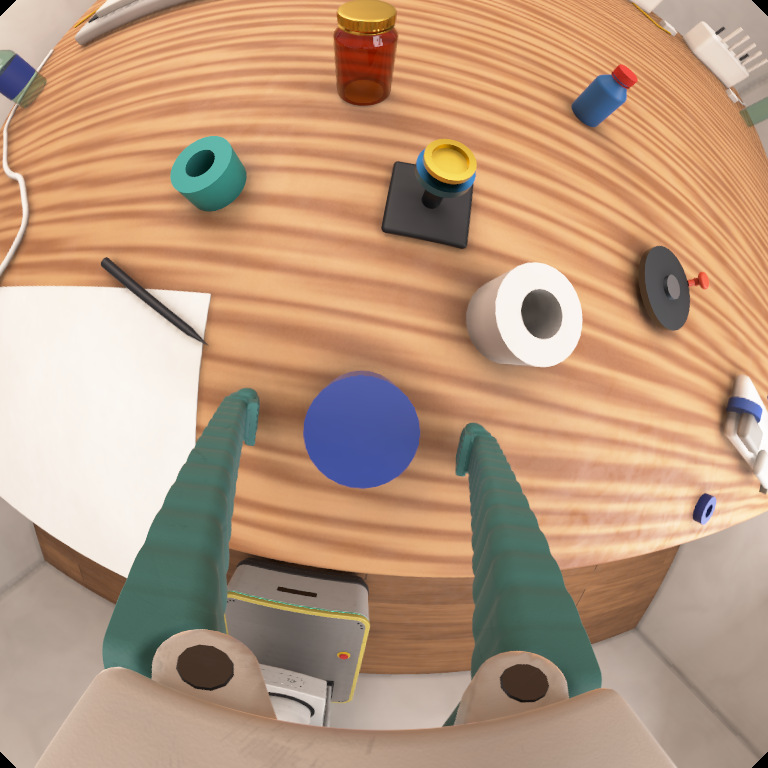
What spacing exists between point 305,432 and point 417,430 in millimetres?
86

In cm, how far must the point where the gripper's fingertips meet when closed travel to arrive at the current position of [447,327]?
13.4

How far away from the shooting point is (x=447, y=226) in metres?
0.29

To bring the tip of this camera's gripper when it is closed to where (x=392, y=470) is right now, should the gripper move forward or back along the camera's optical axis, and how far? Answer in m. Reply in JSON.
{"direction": "back", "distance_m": 0.053}

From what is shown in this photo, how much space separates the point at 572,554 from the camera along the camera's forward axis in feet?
1.17

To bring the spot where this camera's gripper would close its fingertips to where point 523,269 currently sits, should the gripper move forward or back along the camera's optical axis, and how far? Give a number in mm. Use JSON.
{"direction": "back", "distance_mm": 60}

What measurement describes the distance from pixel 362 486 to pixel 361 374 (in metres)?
0.09

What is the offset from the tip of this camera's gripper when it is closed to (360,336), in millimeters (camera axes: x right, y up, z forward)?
(1, 90, 10)

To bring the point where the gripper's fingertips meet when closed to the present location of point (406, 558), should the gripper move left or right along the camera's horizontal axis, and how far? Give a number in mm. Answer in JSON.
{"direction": "right", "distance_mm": 50}

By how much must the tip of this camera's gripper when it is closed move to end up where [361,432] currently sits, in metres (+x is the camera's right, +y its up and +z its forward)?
(0.006, 0.007, -0.057)

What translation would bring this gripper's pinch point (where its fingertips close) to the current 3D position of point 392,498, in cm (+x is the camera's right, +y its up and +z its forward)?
(3.3, -7.8, 2.8)

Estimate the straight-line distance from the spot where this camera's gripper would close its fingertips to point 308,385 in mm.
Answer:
67

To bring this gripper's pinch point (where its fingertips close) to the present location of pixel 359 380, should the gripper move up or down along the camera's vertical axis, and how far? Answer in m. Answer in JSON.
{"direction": "up", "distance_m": 0.047}

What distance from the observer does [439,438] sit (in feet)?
1.06

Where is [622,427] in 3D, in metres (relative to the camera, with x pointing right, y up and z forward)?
(0.317, -0.058, 0.342)

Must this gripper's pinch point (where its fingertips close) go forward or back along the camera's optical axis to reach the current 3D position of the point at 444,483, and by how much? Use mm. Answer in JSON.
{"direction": "forward", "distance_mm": 30}

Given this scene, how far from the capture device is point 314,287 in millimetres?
301

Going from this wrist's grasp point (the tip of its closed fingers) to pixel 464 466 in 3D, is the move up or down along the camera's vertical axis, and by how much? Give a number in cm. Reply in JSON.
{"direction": "down", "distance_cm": 2.7}

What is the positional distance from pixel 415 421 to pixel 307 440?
0.08 m

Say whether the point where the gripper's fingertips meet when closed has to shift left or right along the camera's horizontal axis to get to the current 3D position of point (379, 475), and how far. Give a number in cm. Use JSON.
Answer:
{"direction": "right", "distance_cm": 2.0}
